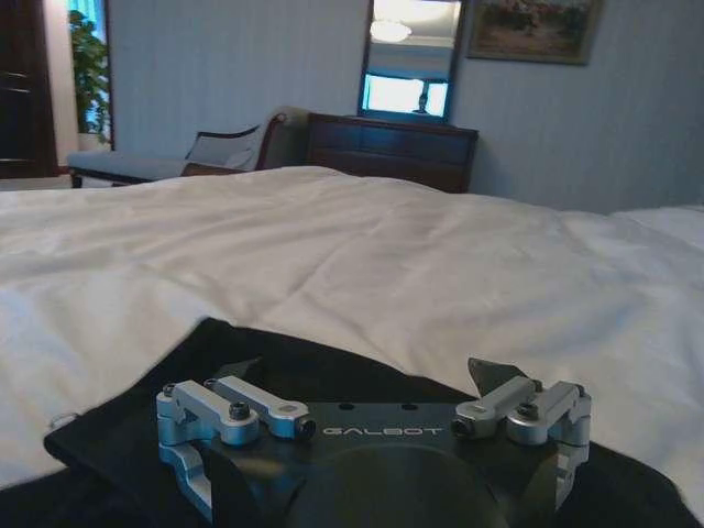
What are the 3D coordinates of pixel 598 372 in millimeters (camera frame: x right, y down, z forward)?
(199, 83, 339)

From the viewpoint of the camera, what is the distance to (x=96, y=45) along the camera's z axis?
14.455 ft

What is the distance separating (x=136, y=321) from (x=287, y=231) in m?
0.317

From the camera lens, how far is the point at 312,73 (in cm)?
338.7

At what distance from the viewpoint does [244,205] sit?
0.756 metres

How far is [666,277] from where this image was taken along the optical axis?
58.1 centimetres

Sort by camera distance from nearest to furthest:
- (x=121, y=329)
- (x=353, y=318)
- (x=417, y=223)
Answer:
(x=121, y=329) → (x=353, y=318) → (x=417, y=223)

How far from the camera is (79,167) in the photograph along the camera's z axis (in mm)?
3296

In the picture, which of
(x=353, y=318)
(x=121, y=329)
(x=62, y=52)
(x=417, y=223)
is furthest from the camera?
(x=62, y=52)

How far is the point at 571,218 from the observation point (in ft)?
3.630

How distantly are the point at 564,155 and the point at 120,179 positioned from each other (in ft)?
10.702

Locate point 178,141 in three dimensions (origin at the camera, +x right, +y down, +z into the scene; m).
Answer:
(-1.517, -1.142, 3.861)

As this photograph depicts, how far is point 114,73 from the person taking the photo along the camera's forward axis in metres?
3.879

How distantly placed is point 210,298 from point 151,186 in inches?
19.17

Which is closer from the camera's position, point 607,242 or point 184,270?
point 184,270

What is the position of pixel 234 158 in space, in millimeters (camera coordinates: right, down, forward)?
(-824, -801, 3154)

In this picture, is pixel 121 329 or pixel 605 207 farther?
pixel 605 207

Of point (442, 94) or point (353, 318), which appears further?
point (442, 94)

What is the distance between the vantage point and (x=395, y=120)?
2.872 m

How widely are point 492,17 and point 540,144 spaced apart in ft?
3.102

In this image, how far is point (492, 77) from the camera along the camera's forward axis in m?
3.064

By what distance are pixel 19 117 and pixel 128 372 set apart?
5.005 m

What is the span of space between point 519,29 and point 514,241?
2.882 meters
